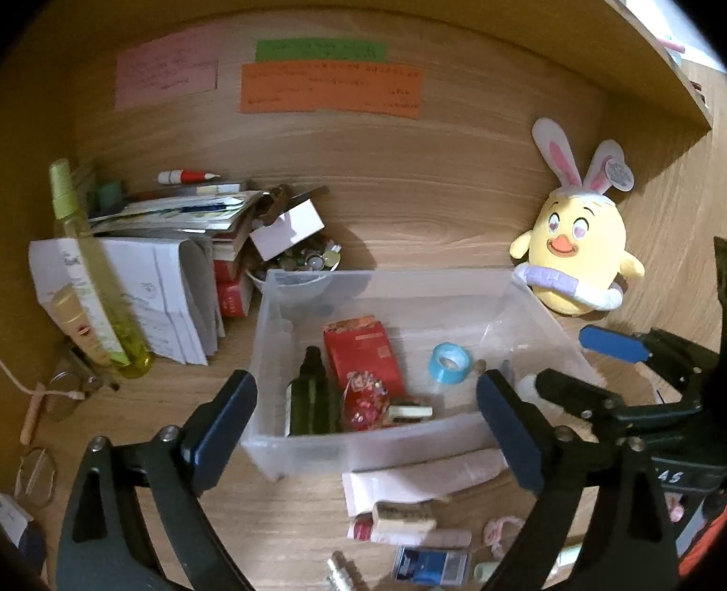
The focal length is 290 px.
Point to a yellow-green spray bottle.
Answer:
(94, 272)

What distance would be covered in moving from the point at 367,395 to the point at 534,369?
0.17 meters

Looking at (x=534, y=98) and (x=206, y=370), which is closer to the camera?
(x=206, y=370)

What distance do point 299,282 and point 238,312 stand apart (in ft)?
0.28

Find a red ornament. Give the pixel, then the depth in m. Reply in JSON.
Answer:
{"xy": [365, 406], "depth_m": 0.223}

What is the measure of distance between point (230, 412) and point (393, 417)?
5.83 inches

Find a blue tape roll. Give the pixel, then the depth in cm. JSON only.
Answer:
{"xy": [450, 361], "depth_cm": 26.1}

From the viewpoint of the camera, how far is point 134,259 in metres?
0.18

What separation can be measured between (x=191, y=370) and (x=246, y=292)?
103 millimetres

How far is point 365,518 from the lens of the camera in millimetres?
151

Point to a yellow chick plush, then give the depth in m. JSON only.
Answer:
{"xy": [575, 253], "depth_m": 0.291}

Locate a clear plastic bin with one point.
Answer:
[396, 279]

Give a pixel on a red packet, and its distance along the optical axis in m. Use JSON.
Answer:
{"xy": [363, 354], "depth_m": 0.251}

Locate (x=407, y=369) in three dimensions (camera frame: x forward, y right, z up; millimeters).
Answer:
(272, 42, -71)

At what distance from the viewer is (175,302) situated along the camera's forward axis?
201 millimetres

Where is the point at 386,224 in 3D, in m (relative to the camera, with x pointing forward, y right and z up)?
(0.374, 0.030, 0.093)

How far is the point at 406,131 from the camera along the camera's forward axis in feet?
1.00

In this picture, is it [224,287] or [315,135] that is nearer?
[224,287]

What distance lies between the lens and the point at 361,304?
288 millimetres

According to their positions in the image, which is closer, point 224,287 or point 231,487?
point 231,487

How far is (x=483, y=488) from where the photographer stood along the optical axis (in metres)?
0.17

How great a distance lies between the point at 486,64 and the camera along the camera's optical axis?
251 millimetres

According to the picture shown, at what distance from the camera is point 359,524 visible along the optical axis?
0.472 ft
